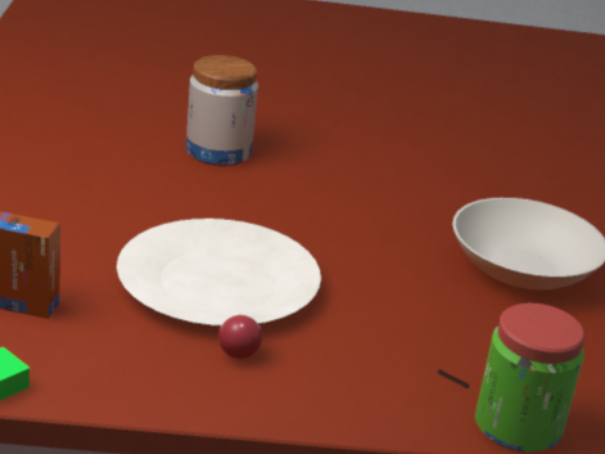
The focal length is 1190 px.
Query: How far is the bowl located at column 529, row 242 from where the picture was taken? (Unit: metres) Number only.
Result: 1.33
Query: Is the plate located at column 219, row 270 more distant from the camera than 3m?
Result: nope
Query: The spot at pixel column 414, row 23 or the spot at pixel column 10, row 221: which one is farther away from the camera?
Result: spot at pixel column 414, row 23
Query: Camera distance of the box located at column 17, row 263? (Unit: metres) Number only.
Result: 1.09
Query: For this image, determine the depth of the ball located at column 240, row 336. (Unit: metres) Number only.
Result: 1.07
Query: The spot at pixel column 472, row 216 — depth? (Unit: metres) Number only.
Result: 1.32
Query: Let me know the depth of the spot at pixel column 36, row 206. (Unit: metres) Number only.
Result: 1.30
